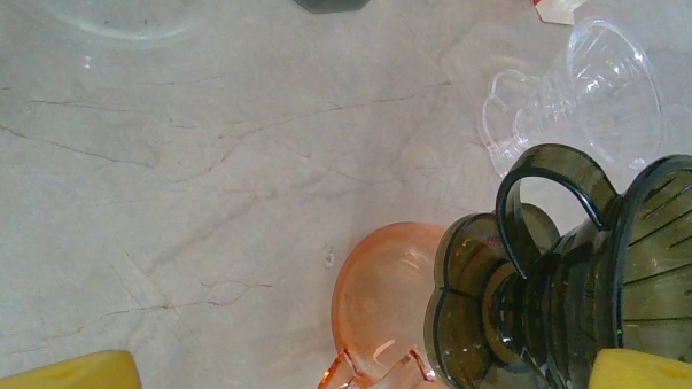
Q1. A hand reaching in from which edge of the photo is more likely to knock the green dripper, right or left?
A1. right

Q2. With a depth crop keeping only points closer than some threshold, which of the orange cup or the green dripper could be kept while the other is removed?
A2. the green dripper

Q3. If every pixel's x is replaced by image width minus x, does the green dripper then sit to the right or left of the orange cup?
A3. left

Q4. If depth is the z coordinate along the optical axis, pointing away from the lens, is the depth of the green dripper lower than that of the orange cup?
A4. yes

